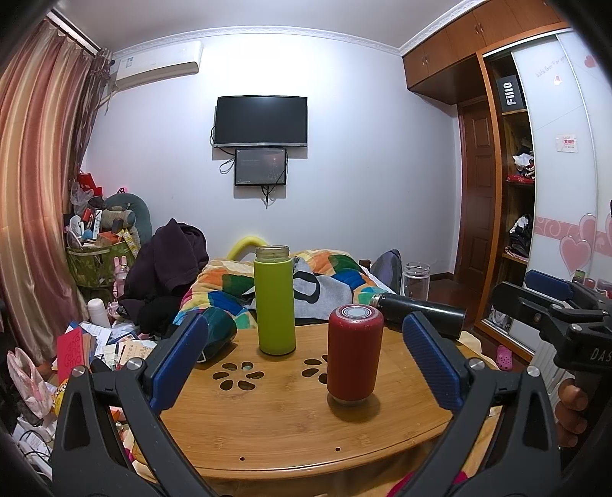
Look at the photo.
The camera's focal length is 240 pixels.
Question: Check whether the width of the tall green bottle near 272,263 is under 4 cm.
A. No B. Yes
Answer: A.

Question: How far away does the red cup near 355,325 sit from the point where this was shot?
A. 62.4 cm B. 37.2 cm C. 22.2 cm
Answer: C.

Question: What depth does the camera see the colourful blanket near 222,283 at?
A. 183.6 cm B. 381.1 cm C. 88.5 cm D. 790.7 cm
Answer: C.

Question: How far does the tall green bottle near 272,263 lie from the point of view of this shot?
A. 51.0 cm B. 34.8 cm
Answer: B.

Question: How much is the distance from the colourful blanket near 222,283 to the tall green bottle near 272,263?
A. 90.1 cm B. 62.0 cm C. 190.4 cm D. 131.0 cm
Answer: B.

